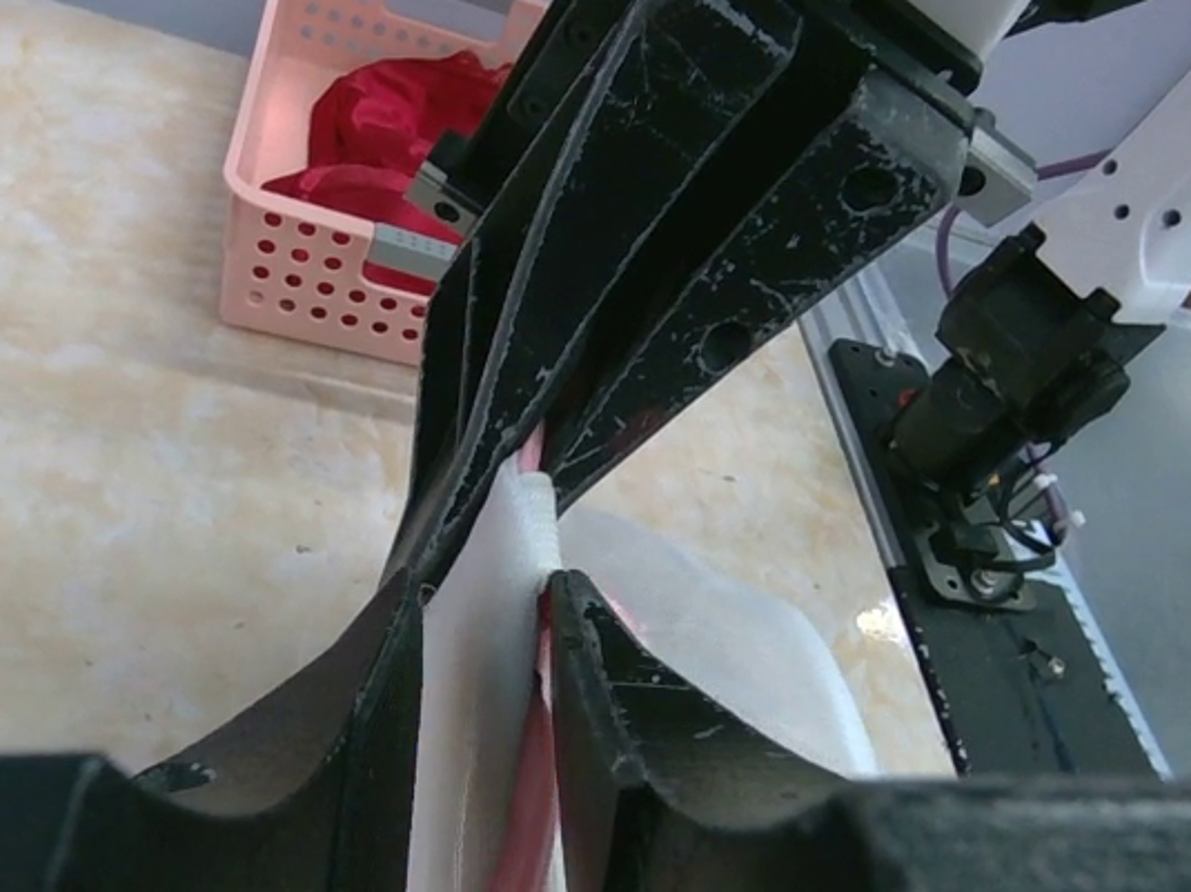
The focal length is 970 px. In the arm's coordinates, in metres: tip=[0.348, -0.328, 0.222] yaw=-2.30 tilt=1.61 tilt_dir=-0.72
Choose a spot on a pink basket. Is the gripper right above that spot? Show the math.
Pink basket: at (303, 296)
Spot straight below the gripper: (487, 594)
Error right in the picture ≈ -0.040 m
Error up in the picture ≈ 0.271 m
Picture right, in the arm's axes = (cos(yaw), sin(yaw)) = (cos(-2.30), sin(-2.30)) = (-0.666, -0.746)
Picture up, in the arm's axes = (-sin(yaw), cos(yaw)) = (0.746, -0.666)
Move = error right × picture right + error up × picture up = -0.040 × (-0.666, -0.746) + 0.271 × (0.746, -0.666) = (0.229, -0.151) m
New position = tip + move = (0.348, -0.328) + (0.229, -0.151) = (0.577, -0.479) m
Length of the move = √(0.229² + (-0.151)²) = 0.274 m
Lined up (within 0.02 m)? 0.274 ≥ 0.02, so no
